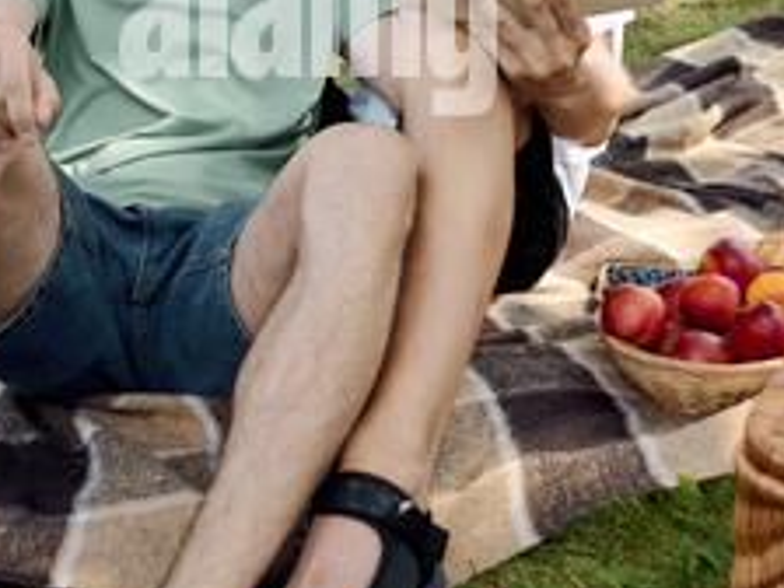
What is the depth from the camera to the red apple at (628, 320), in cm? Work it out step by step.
Opposite edges: (600, 316), (665, 316)
Physical size parallel to the image plane ≈ 11.1 cm
Apparent size = 665 − 600 = 65 px
Focal length ≈ 1970 px
Depth = focal length × physical size ÷ apparent size = 1970 × 11.1 ÷ 65 = 336.4 cm
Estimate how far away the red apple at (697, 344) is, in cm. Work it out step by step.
Opposite edges: (671, 353), (730, 358)
Physical size parallel to the image plane ≈ 9.7 cm
Apparent size = √((730 − 671)² + (358 − 353)²) = 59 px
Depth = focal length × physical size ÷ apparent size = 1970 × 9.7 ÷ 59 = 323.9 cm
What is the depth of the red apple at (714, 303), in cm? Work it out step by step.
Opposite edges: (679, 302), (741, 302)
Physical size parallel to the image plane ≈ 10.5 cm
Apparent size = 741 − 679 = 62 px
Depth = focal length × physical size ÷ apparent size = 1970 × 10.5 ÷ 62 = 333.6 cm
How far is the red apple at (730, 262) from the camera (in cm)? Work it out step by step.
Opposite edges: (705, 250), (759, 274)
Physical size parallel to the image plane ≈ 10.5 cm
Apparent size = √((759 − 705)² + (274 − 250)²) = 59 px
Depth = focal length × physical size ÷ apparent size = 1970 × 10.5 ÷ 59 = 350.6 cm
